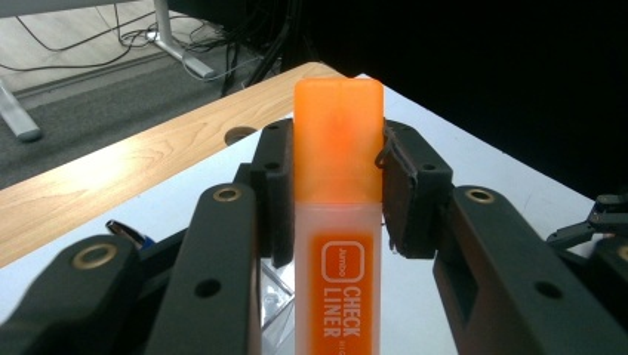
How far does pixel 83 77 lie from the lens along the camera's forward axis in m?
1.38

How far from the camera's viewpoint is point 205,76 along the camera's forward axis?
59.92 inches

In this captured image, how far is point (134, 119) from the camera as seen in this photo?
127.1cm

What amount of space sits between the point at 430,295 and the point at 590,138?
79.9cm

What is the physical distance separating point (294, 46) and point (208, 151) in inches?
47.13

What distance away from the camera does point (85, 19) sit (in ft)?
5.54

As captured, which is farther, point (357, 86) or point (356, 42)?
point (356, 42)

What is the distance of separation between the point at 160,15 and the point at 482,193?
1.80m

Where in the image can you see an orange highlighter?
[338,222]

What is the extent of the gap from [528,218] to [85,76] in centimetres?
167.3

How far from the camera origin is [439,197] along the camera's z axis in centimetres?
7.7

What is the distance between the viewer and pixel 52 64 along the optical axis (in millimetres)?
1380

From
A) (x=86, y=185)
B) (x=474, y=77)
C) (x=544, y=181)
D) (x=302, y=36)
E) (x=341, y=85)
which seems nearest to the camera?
(x=341, y=85)

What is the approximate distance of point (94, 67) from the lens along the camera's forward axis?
1.43m

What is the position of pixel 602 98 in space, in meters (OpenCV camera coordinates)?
(0.671, -0.185, 0.744)

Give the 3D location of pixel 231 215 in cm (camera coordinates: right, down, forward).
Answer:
(-1.7, 0.8, 6.8)

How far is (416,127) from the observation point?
1.504 ft

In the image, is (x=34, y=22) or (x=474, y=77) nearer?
(x=474, y=77)
